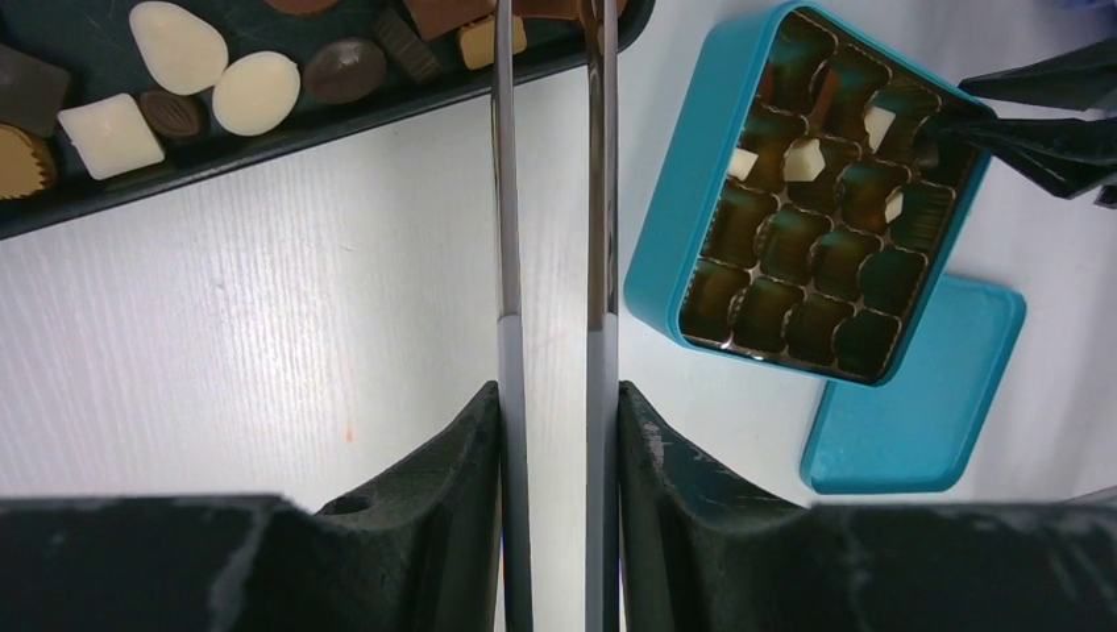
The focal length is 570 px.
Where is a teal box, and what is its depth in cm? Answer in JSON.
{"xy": [785, 275], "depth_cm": 33.5}
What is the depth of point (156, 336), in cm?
26.8
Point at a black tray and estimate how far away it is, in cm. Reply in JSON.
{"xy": [75, 33], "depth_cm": 22.7}
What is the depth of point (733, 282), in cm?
32.2
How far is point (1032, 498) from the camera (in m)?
0.579
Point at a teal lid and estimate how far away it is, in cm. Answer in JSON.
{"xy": [893, 433], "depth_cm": 46.9}
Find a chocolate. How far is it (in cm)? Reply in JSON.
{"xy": [347, 66], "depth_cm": 24.8}
